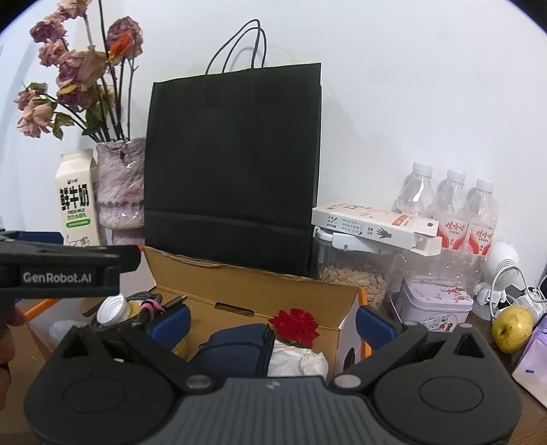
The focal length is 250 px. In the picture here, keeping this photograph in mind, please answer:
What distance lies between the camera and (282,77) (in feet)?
0.808

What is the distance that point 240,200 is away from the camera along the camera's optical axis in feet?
1.022

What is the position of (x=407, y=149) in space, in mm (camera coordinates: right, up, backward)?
(209, 152, -340)

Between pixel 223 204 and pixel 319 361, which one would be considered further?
pixel 223 204

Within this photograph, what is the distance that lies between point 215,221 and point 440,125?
381 mm

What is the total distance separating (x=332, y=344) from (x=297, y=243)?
131 mm

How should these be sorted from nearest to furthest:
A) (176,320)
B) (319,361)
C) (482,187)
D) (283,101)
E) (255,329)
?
1. (176,320)
2. (319,361)
3. (255,329)
4. (283,101)
5. (482,187)

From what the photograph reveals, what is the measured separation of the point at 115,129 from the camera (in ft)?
0.995

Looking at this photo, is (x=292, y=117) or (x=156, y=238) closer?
(x=292, y=117)

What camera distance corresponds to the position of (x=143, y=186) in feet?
1.177

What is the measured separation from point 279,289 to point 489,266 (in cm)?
35.7

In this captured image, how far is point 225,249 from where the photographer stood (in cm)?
33.6

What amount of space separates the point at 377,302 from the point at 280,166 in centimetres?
22.1

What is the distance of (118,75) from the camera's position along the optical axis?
255 millimetres

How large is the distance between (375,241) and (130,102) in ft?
1.748

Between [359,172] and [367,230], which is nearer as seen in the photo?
[367,230]

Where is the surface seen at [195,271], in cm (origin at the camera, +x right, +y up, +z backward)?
(-11.1, -3.5, -34.5)

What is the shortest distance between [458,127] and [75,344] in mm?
496

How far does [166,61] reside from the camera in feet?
1.202

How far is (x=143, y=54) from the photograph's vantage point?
36.7 centimetres

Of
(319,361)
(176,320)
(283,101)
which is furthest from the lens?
(283,101)

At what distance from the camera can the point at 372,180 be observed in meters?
0.373

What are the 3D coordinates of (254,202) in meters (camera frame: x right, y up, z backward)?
(-0.024, 0.054, -0.307)
